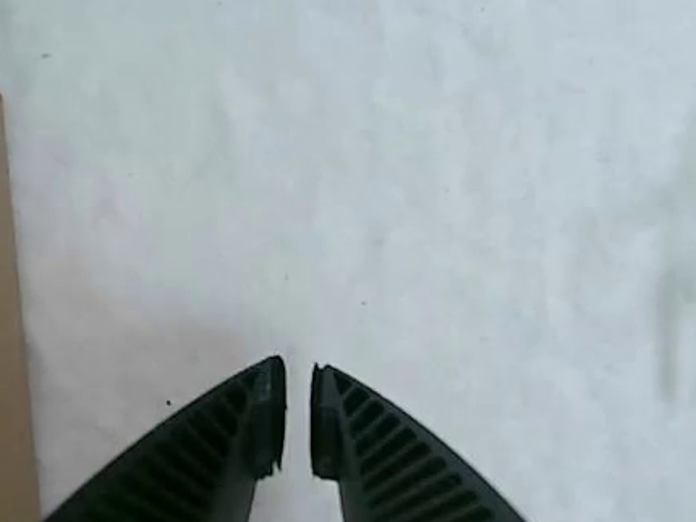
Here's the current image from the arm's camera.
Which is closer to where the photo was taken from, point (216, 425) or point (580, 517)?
Looking at point (216, 425) and point (580, 517), what sits nearer the lens is point (216, 425).
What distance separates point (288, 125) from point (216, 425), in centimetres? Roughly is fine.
The segment joining point (288, 125) and point (216, 425) has a length of 8cm.
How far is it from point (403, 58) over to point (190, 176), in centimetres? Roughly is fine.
Point (403, 58) and point (190, 176) sit about 5cm from each other.
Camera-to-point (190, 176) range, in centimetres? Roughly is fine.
Point (190, 176) lies at roughly 16cm from the camera.
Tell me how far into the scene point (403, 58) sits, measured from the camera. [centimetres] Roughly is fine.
In camera coordinates, point (403, 58) has a depth of 17cm.
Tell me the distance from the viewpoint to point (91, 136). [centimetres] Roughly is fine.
The distance between the lens and point (91, 136) is 16cm.
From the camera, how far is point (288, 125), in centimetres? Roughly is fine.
The distance from the camera to point (288, 125) comes out to 17cm.
